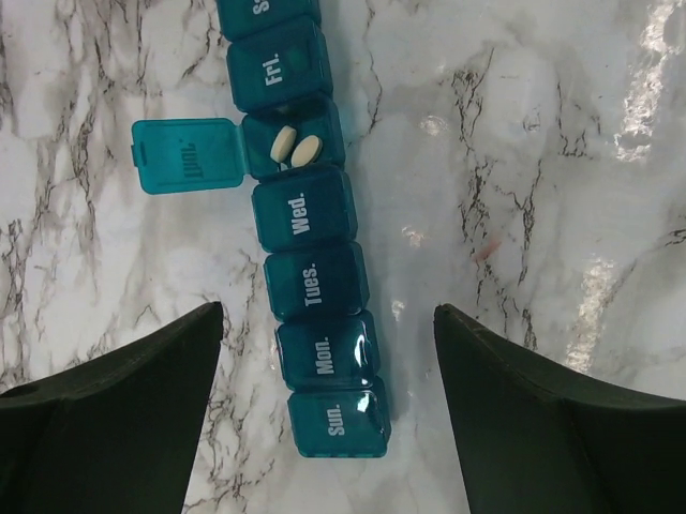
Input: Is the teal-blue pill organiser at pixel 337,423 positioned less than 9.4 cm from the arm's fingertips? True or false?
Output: true
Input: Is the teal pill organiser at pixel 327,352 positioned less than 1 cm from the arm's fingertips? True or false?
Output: false
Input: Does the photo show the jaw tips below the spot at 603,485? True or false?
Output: false
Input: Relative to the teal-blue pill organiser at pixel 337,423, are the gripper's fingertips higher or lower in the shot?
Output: higher
